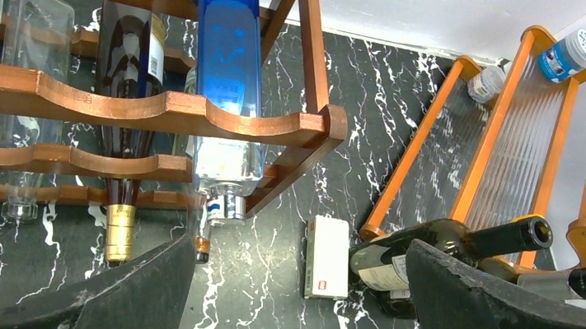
How far should the hand move laterally to line up with the wine bottle at pixel (573, 284)? Right by 25 centimetres.
How big is the sideways gap from the hand to the wine rack at pixel (5, 90), and which way? Left by 17 centimetres.
I need to center on the white box at pixel (328, 229). Shift left or right? Right.
